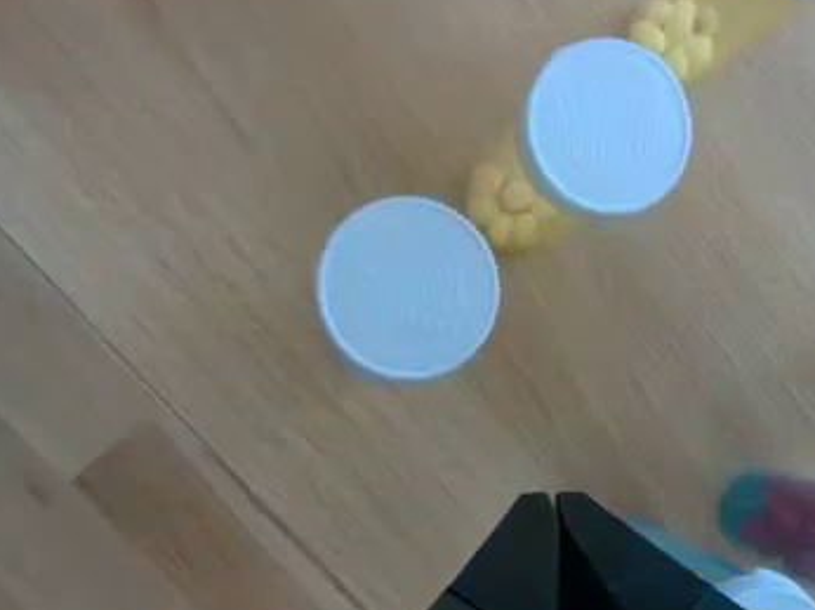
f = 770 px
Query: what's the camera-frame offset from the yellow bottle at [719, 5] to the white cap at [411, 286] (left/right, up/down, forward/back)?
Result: 0.056 m to the left, 0.061 m down, 0.042 m back
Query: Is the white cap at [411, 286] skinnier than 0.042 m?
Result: yes
